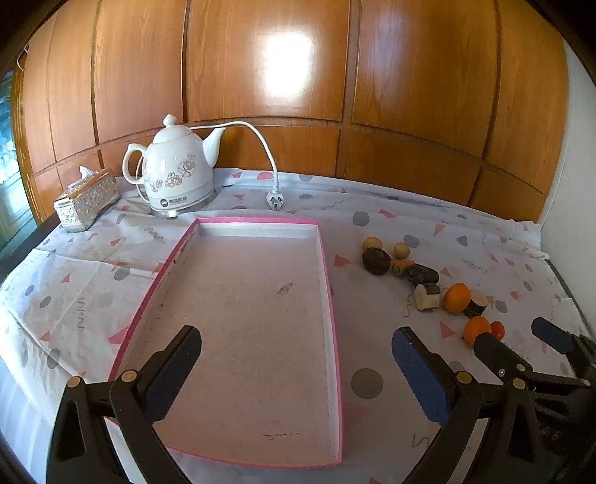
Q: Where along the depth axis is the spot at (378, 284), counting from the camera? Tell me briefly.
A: Looking through the camera, the spot at (378, 284) is about 27.9 cm away.
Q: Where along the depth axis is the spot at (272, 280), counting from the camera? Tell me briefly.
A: Looking through the camera, the spot at (272, 280) is about 26.9 cm away.
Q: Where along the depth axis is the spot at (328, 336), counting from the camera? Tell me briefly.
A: Looking through the camera, the spot at (328, 336) is about 19.4 cm away.
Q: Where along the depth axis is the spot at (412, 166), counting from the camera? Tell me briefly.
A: Looking through the camera, the spot at (412, 166) is about 46.8 cm away.
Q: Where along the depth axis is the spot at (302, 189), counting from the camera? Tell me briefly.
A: Looking through the camera, the spot at (302, 189) is about 49.5 cm away.
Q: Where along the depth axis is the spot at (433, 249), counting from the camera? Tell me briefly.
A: Looking through the camera, the spot at (433, 249) is about 35.7 cm away.
